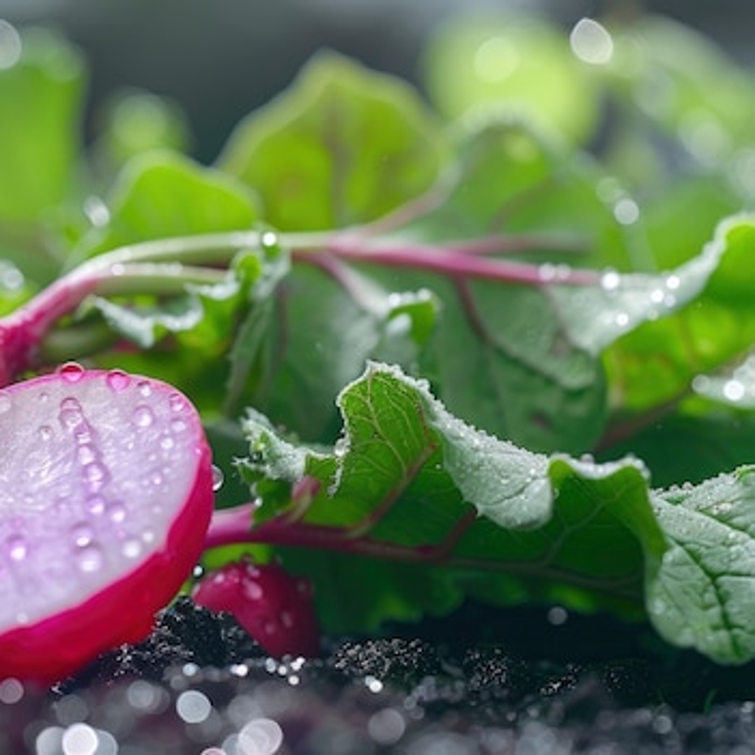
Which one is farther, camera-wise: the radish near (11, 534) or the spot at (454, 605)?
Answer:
spot at (454, 605)
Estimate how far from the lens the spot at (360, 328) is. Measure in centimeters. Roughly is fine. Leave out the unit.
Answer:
24
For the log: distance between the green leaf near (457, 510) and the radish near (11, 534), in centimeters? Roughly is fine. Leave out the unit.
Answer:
4
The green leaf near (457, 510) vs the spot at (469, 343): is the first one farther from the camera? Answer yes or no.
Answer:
no
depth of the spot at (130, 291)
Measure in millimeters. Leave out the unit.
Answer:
235
